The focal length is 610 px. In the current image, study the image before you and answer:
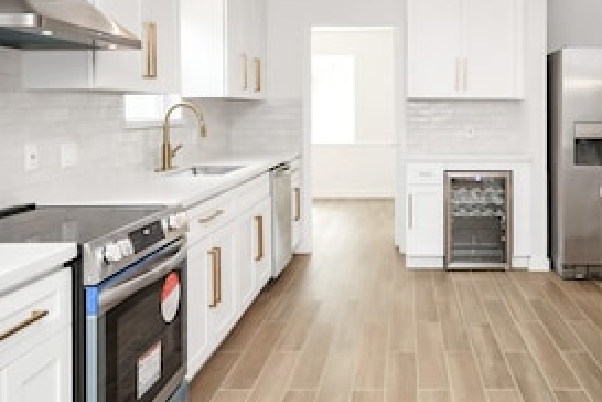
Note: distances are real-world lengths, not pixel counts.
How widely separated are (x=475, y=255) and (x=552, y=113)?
129 centimetres

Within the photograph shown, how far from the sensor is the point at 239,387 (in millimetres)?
3024

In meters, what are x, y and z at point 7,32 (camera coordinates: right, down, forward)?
(-0.91, -0.55, 2.05)

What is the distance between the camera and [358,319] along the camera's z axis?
3836 millimetres

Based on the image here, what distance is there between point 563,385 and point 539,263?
81.1 inches

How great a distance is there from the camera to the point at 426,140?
5141 millimetres

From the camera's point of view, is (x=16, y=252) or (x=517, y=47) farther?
(x=517, y=47)

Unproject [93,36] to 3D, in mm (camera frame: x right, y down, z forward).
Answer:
(-690, -573, 2166)

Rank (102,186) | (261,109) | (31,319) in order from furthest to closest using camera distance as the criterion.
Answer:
(261,109)
(102,186)
(31,319)

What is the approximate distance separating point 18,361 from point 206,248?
4.54 ft

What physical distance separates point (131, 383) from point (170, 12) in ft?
6.02

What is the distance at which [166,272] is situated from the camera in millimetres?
2366

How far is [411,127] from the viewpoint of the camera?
16.8 feet

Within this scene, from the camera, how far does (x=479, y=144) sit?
200 inches

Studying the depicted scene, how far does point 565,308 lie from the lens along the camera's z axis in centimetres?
381

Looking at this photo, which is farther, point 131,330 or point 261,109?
point 261,109

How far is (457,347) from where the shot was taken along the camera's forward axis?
329 cm

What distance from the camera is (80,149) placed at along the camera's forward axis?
10.2 feet

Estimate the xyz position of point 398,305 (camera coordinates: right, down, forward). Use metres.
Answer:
(0.65, 0.66, 4.04)

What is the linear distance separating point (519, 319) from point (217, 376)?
177 centimetres

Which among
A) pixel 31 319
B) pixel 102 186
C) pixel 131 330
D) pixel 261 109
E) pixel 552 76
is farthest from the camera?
pixel 261 109

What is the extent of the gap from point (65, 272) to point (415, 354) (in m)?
1.97

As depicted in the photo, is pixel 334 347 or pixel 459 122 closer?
pixel 334 347
